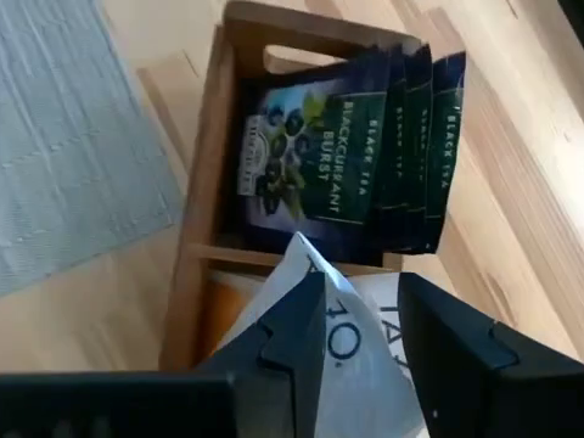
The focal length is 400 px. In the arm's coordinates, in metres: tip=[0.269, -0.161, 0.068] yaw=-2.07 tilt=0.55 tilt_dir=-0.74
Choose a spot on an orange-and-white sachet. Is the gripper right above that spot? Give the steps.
Orange-and-white sachet: pixel (353, 335)
Spot straight below the gripper: (357, 288)
Offset right in the picture ≈ -0.004 m
Offset up in the picture ≈ -0.013 m
Picture right, in the arm's axes = (cos(yaw), sin(yaw)) = (cos(-2.07), sin(-2.07)) = (-0.479, -0.878)
Picture up, in the arm's axes = (-sin(yaw), cos(yaw)) = (0.878, -0.479)
Move = offset right × picture right + offset up × picture up = -0.004 × (-0.479, -0.878) + (-0.013) × (0.878, -0.479) = (-0.009, 0.010) m
Target = tip + move = (0.269, -0.161) + (-0.009, 0.010) = (0.260, -0.151) m
Distance to move = √((-0.009)² + 0.010²) = 0.013 m
Lined up (within 0.02 m)? 0.013 < 0.02, so yes
